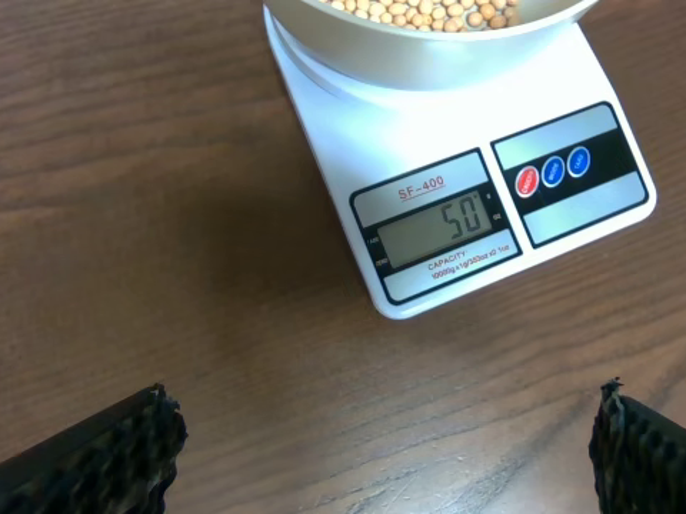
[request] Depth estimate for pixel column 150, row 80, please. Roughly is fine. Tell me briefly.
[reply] Close to 253 mm.
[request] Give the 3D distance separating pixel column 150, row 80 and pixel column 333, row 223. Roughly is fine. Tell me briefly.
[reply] Approximately 123 mm.
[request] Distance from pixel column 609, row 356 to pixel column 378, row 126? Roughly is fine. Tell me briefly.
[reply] Roughly 158 mm.
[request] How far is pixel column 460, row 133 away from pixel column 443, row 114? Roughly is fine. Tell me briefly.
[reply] ~12 mm
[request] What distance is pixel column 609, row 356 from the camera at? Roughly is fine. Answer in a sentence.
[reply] Pixel column 609, row 356 sits about 214 mm away.
